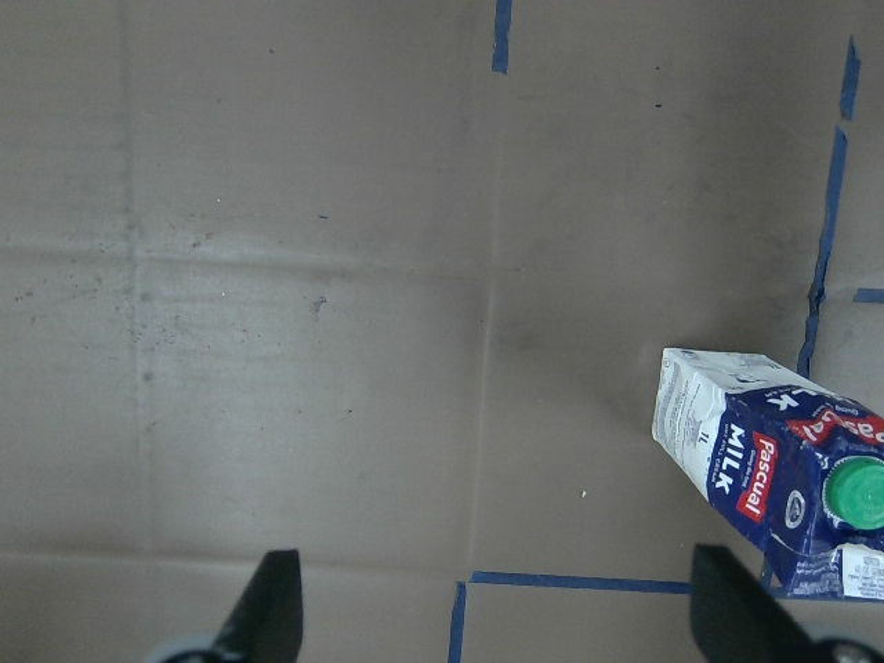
Measure the sideways offset of the green cap seen at 854,484 from the jaws. (Unit: cm)
Answer: 16.6 cm right
What is the depth gap between the gripper fingertips and the green cap seen at 854,484, along the approach direction only (cm)?
Answer: 12.0 cm
